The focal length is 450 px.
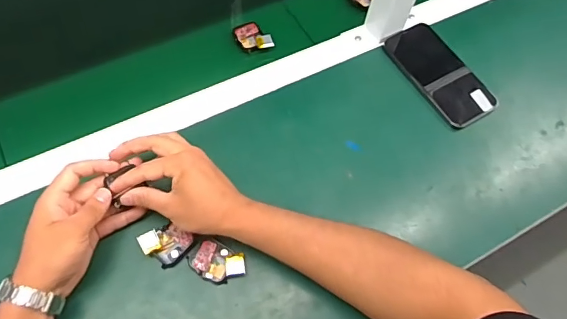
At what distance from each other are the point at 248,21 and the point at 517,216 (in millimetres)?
413

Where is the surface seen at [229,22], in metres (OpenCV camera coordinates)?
(-0.072, -0.183, 0.597)

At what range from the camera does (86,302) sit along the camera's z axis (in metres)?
0.438

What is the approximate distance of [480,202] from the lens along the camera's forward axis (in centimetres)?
51.0

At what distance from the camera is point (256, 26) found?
0.602 m

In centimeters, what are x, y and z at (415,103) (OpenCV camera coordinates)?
(16.7, -7.0, 56.4)

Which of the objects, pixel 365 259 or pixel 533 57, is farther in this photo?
pixel 533 57

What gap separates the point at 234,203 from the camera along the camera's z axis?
0.435m

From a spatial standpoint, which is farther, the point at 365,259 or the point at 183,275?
the point at 183,275

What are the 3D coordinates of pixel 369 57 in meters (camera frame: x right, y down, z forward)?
(0.113, -0.134, 0.587)

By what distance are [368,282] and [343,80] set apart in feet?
0.867

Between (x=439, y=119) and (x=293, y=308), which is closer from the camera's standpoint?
(x=293, y=308)

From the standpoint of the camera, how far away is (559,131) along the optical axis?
556 millimetres

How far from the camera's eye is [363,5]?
63.2 centimetres

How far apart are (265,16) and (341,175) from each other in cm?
24.9

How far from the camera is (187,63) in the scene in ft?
1.975

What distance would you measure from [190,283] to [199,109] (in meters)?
0.218

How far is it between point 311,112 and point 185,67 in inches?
7.35

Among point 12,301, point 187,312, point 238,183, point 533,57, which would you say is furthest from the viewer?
point 533,57

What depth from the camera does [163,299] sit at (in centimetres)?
44.7

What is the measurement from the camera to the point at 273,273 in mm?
463

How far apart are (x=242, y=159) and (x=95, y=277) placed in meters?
0.199

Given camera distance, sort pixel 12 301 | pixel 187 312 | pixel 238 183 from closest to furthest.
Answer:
pixel 12 301, pixel 187 312, pixel 238 183
